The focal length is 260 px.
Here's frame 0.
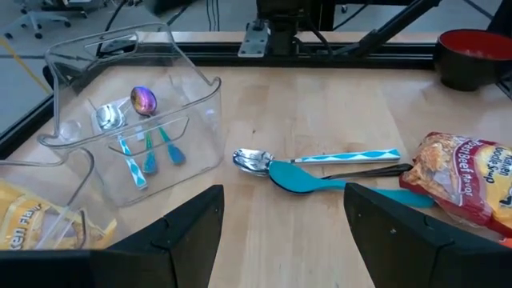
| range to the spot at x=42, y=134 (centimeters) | 37.7 |
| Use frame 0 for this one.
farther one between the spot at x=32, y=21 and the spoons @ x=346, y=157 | spot at x=32, y=21 |
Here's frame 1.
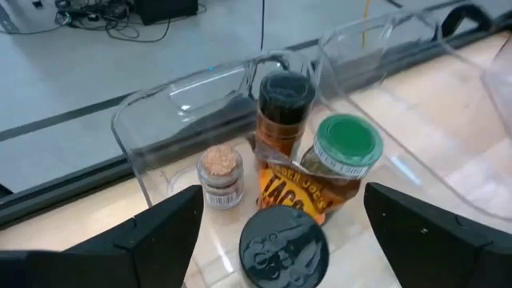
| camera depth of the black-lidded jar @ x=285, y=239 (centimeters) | 12.7 |
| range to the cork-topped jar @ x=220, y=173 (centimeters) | 21.3 |
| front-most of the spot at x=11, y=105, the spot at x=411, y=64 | spot at x=411, y=64 |
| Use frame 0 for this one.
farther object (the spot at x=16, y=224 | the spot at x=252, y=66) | spot at x=252, y=66 |
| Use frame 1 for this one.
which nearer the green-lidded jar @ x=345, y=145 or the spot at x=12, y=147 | green-lidded jar @ x=345, y=145 |
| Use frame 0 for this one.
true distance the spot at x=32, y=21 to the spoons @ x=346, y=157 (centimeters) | 431.7 |
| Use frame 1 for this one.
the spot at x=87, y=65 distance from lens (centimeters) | 166.7 |
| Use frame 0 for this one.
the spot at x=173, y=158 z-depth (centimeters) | 31.6 |
